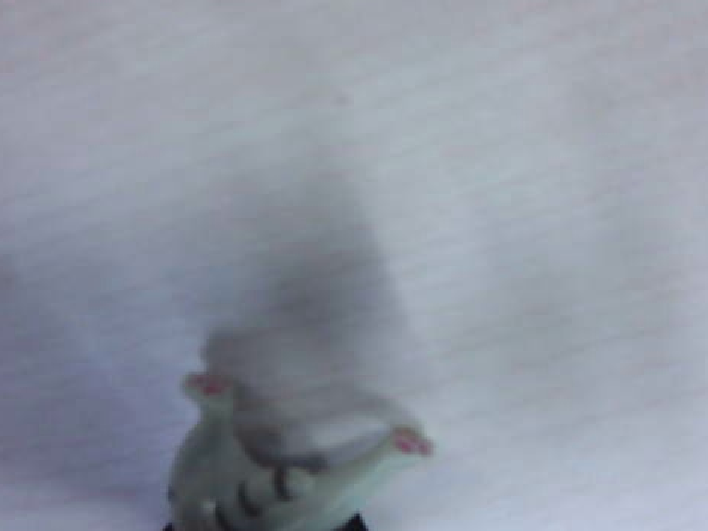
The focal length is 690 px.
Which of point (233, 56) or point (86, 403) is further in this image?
point (86, 403)

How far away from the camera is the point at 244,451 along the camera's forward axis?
0.102 metres

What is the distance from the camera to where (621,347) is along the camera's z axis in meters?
0.090

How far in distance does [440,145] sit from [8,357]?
0.237ft

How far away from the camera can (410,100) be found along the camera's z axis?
0.272 ft

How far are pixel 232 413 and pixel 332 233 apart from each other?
3.1 centimetres

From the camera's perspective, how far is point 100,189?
9.3cm

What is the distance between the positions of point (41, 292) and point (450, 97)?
6.4 centimetres

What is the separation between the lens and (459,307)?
9.1 centimetres

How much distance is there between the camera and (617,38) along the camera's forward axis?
3.06 inches

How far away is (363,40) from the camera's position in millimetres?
81

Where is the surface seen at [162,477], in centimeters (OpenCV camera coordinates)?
(-3.0, 3.3, 10.7)

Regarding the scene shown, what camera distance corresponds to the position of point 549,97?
0.081 m

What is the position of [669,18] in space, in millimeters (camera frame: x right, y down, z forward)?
(35, -27, 76)

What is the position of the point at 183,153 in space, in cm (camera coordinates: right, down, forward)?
(-2.2, -1.5, 8.9)

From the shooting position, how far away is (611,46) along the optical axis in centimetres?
7.8

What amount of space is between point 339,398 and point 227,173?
1.39 inches

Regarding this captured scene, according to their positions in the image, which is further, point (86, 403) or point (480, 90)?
point (86, 403)
